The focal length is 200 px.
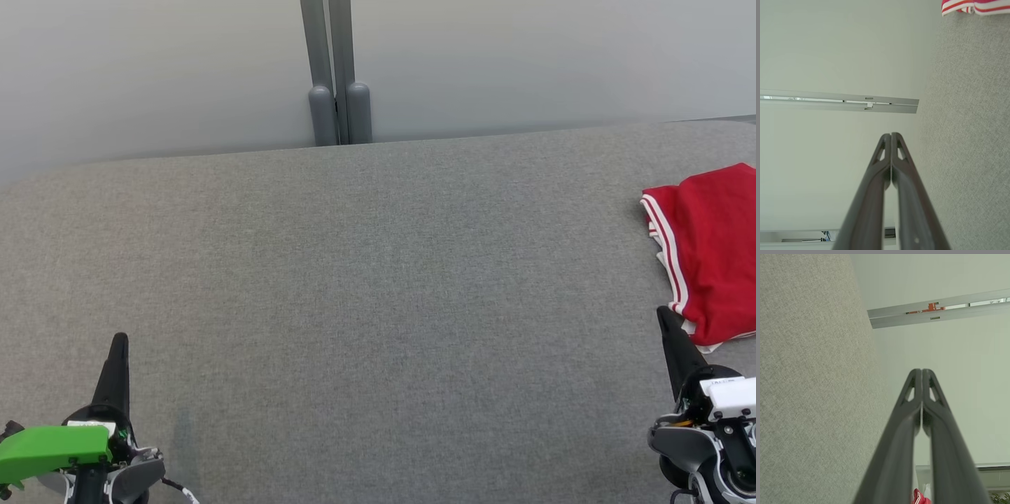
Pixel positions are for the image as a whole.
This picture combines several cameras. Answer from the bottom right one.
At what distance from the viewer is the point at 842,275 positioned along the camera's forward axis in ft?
1.018

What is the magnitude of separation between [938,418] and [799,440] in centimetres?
17.6

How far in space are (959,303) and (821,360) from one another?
574 millimetres

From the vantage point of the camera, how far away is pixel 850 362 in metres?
0.309

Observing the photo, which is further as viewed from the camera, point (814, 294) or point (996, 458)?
point (996, 458)

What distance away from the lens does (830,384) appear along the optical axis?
0.259 meters

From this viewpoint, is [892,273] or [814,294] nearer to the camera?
[814,294]

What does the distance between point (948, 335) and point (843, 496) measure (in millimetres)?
626

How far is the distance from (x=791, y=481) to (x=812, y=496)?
36 millimetres

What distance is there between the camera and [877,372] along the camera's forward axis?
41.7cm

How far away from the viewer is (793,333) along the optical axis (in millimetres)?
209

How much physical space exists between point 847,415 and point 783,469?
0.356 feet

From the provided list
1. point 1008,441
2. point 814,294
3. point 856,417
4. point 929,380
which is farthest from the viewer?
point 1008,441

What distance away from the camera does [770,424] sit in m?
0.184

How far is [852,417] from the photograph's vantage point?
0.304 m

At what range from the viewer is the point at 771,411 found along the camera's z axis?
18.4 centimetres

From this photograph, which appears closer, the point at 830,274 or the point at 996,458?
the point at 830,274

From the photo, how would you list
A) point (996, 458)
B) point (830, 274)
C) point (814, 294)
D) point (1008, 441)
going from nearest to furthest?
point (814, 294) → point (830, 274) → point (1008, 441) → point (996, 458)

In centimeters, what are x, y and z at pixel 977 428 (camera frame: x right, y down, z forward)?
(47.6, 25.4, 99.8)

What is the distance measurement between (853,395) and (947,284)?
522 mm

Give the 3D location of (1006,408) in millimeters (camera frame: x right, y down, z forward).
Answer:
(570, 142, 884)

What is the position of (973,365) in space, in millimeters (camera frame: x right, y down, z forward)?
(361, -53, 784)

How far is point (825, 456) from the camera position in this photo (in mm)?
243
